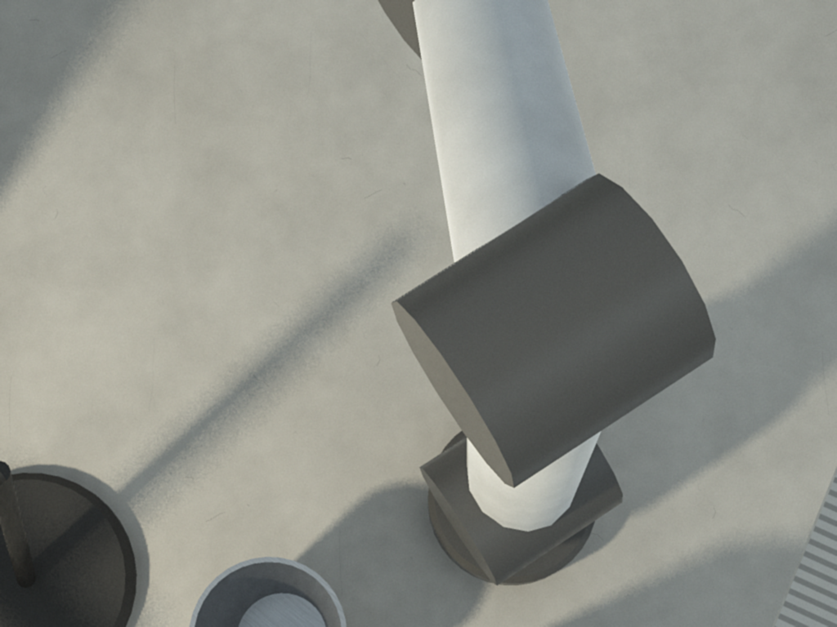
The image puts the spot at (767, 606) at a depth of 101 centimeters.
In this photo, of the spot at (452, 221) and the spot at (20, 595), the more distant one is the spot at (20, 595).
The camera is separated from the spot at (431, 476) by 90 centimeters.
